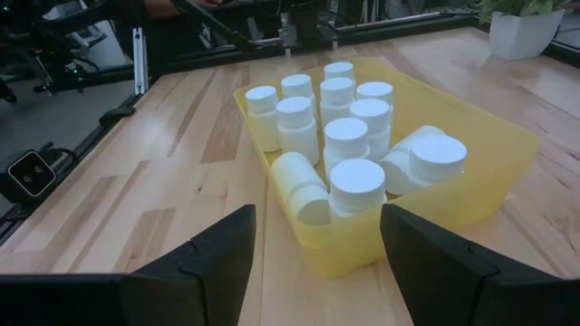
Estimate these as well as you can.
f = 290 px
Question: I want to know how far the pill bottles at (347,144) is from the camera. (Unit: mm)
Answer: 242

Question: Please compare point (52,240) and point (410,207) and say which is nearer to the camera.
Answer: point (410,207)

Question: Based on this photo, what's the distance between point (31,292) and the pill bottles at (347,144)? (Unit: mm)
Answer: 223

